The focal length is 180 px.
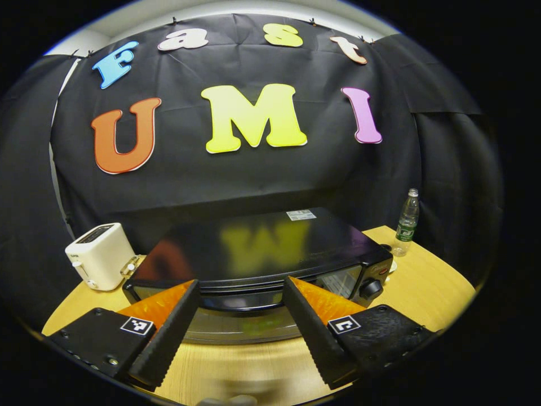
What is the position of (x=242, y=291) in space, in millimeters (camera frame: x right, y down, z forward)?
(-21, 86, 134)

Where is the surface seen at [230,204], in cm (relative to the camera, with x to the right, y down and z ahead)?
(-11.4, 0.4, 51.0)

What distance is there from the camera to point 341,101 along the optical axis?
1.755 ft

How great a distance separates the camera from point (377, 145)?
58.2cm

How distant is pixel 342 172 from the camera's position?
573 millimetres

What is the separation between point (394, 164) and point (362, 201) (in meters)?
0.26

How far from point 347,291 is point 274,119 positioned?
0.54 m

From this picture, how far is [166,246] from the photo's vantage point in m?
0.21

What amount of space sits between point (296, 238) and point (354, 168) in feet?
1.59

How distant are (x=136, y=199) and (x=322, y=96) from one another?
0.76 meters

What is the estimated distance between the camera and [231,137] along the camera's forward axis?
0.49 metres

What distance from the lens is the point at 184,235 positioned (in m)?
0.24

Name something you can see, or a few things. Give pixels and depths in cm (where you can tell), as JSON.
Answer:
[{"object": "glass door", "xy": [240, 330]}, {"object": "black electric oven", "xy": [274, 239], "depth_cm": 22.2}, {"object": "wooden table", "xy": [426, 293]}, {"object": "water bottle", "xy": [407, 223]}, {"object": "door handle", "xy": [237, 303], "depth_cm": 12.6}, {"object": "white toaster", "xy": [100, 263], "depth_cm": 24.3}]

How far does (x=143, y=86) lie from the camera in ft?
1.21

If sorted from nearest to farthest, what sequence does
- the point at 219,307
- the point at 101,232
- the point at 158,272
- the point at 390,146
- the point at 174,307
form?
the point at 174,307, the point at 219,307, the point at 158,272, the point at 101,232, the point at 390,146

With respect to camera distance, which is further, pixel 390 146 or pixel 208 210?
pixel 390 146

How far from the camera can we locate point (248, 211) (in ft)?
1.72

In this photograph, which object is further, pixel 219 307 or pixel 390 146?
pixel 390 146
